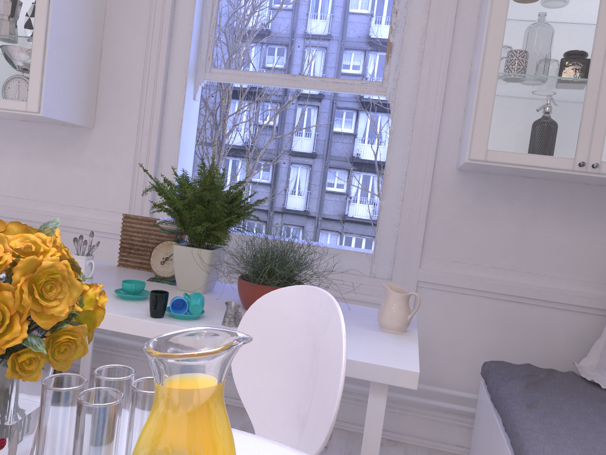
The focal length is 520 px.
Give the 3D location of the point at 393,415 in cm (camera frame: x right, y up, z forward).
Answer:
(42, -86, 241)

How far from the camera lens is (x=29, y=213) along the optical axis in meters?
2.74

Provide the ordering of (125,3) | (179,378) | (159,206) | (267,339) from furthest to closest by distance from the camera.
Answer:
(125,3) → (159,206) → (267,339) → (179,378)

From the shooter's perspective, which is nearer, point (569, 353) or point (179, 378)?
point (179, 378)

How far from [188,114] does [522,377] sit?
1927 millimetres

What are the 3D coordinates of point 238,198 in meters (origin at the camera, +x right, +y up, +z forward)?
(-0.25, 0.11, 2.07)

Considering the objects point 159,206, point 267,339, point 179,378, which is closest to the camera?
point 179,378

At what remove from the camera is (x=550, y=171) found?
1.89 m

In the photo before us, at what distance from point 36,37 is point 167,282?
122 cm

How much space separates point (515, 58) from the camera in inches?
74.2

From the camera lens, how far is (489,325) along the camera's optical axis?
7.61 ft

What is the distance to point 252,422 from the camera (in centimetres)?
125

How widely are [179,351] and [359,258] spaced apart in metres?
1.94

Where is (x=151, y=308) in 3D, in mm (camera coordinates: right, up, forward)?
(-454, -242, 1574)

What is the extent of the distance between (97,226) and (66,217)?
186 millimetres

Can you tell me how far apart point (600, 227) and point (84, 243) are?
6.71 ft

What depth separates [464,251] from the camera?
7.64 ft

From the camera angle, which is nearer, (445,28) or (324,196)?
(445,28)

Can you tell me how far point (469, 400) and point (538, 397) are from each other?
68 centimetres

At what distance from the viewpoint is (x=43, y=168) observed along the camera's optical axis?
108 inches

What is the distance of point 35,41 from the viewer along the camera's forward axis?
7.46ft

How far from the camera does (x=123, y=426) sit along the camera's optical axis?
0.61m

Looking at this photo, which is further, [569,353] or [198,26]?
[198,26]
